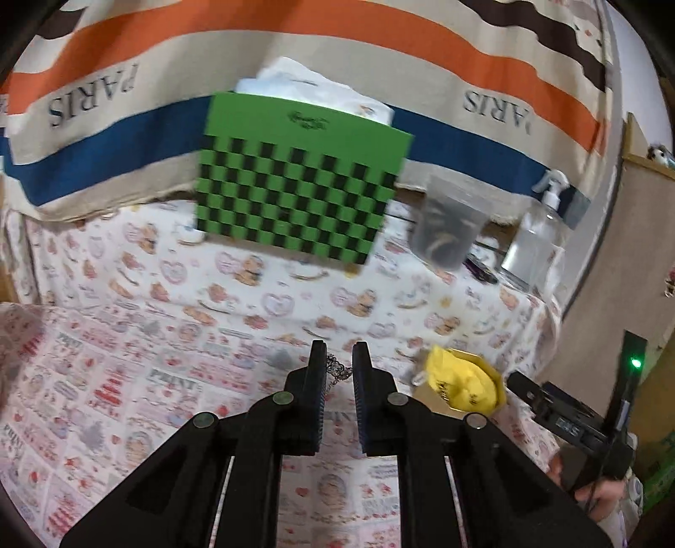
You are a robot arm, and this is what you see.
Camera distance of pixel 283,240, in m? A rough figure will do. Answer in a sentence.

The distance from the camera to pixel 283,240 is 0.23 m.

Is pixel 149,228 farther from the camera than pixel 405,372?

no

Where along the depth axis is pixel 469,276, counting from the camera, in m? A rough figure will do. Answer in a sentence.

The range from the camera to pixel 469,276 is 0.32 m.

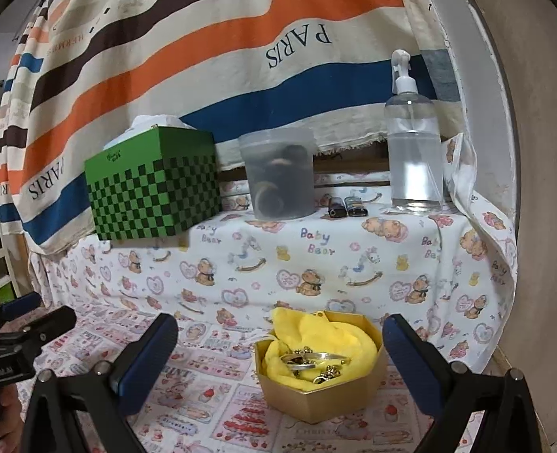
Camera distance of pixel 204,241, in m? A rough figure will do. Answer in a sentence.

The distance from the camera to pixel 204,241 is 0.29 m.

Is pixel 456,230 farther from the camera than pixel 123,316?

no

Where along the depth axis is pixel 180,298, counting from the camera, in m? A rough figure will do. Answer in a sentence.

The range from the camera to pixel 180,298 is 0.32 m.

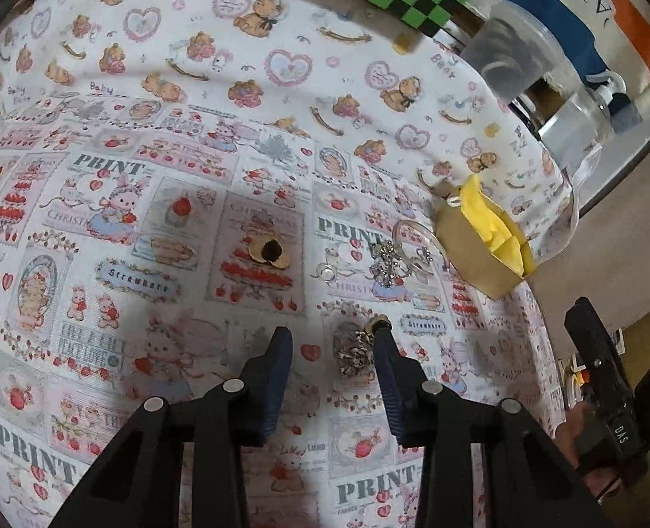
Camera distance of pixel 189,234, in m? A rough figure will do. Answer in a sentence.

The distance from the camera to pixel 189,234 is 0.13 m.

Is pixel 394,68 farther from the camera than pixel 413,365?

yes

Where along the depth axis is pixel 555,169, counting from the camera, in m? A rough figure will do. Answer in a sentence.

The range from the camera to pixel 555,169 is 0.25 m.

